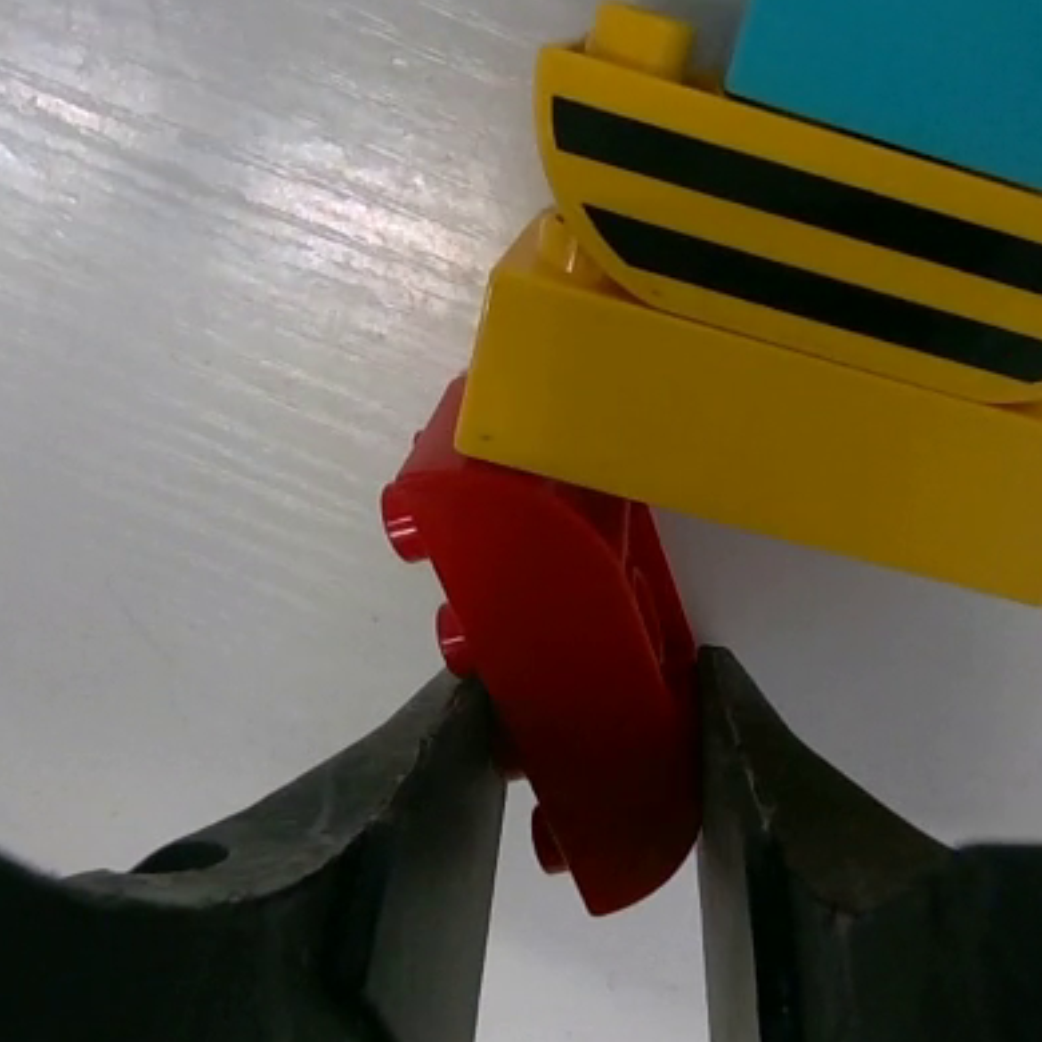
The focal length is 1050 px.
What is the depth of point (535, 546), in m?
0.11
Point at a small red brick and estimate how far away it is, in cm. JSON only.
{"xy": [567, 655], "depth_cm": 11.8}
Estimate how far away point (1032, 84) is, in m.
0.09
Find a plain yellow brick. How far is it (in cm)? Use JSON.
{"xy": [792, 426], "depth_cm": 10.1}
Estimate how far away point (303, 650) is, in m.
0.15
